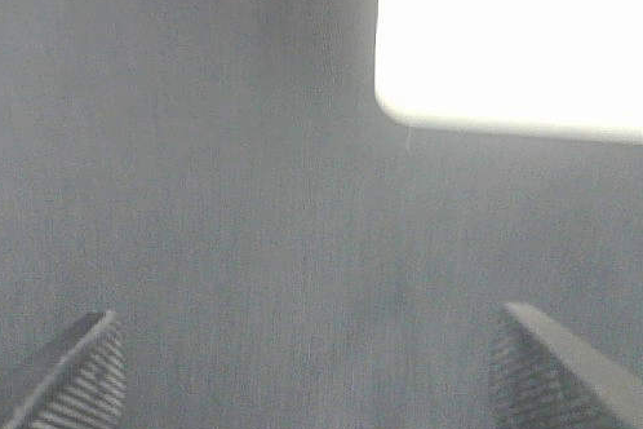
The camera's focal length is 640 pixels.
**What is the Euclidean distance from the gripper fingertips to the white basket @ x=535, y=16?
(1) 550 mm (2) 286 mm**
2

